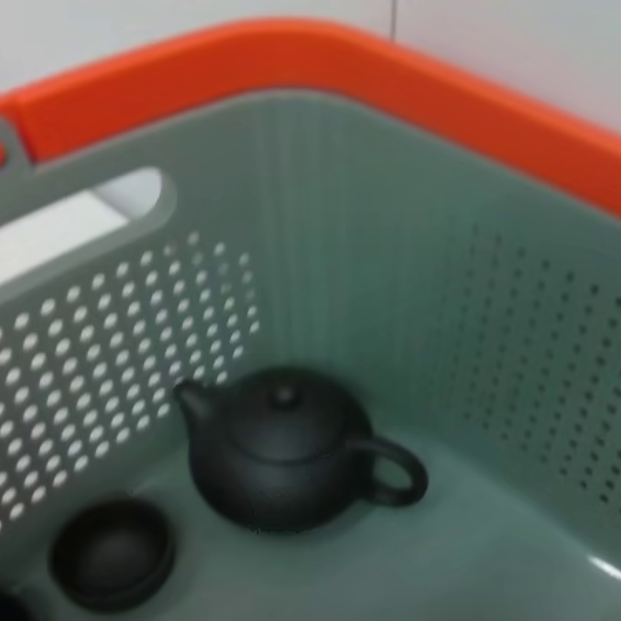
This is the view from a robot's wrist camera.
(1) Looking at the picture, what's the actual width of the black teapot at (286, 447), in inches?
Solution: 3.3 in
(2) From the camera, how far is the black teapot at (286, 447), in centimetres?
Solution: 34.8 cm
